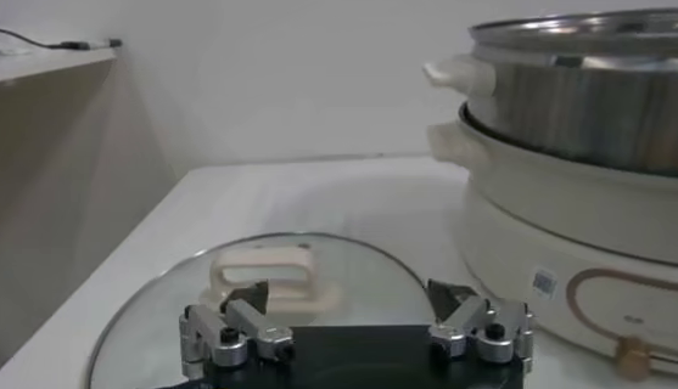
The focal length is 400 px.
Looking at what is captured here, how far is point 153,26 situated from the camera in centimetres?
62.2

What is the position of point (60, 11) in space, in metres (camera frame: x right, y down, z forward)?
(-0.443, -0.290, 0.617)

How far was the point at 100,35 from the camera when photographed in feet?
2.065

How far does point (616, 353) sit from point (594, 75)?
18.2cm

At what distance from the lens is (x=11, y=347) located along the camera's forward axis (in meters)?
0.920

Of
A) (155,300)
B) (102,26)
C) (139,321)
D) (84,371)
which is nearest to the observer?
(84,371)

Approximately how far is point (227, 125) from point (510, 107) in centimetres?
51.6

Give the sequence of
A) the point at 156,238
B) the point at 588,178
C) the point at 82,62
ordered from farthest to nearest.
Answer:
1. the point at 82,62
2. the point at 156,238
3. the point at 588,178

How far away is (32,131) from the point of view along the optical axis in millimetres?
695

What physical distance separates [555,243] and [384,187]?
1.041 ft

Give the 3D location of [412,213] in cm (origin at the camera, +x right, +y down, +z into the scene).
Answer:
(9.2, 2.4, 50.9)

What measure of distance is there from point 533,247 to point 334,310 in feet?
0.560

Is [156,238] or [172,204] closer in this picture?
[156,238]

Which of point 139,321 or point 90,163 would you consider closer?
point 139,321

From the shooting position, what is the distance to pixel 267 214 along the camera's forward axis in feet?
1.723

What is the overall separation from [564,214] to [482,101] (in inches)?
4.09

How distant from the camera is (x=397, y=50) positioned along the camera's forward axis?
0.627m

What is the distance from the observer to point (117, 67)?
2.129 feet

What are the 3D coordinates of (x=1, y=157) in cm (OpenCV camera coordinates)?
(-62.4, -6.9, 71.6)

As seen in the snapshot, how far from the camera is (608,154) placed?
0.233m

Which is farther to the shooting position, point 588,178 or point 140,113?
point 140,113

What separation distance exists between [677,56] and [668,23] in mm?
270

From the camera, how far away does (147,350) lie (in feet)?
1.046
